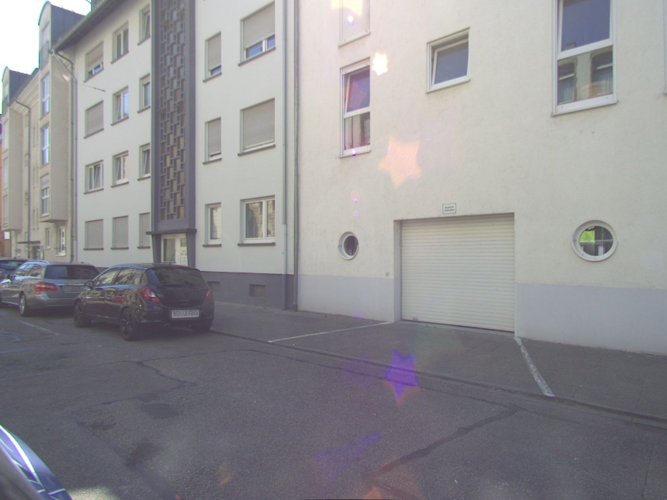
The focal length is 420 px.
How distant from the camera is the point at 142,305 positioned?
7.92 metres

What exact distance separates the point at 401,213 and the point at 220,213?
692 cm

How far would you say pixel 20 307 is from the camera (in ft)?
37.6

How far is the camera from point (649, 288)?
245 inches

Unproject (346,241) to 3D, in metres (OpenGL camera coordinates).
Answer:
(0.33, 0.21, -10.59)

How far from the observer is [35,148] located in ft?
96.0

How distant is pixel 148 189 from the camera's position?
1732 centimetres

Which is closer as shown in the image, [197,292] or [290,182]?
[197,292]

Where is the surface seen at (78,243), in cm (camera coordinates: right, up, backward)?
(-1336, 32, -2245)

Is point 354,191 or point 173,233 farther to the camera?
point 173,233

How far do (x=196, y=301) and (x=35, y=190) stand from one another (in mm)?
27390

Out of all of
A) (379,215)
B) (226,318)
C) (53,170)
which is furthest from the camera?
(53,170)

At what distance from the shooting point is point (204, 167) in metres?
14.6

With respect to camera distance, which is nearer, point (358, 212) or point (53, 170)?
point (358, 212)

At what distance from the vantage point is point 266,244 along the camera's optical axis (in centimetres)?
1230

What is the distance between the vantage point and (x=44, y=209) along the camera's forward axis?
81.3ft

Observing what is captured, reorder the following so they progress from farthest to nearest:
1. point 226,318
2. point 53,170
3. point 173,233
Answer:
point 53,170
point 173,233
point 226,318

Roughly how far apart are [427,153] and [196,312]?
576cm

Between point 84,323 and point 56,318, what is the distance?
2.13 meters

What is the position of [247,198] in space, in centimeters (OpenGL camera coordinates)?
(-264, 156, -1298)

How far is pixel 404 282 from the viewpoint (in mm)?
9566

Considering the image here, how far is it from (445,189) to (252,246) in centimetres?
647

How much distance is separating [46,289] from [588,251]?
486 inches
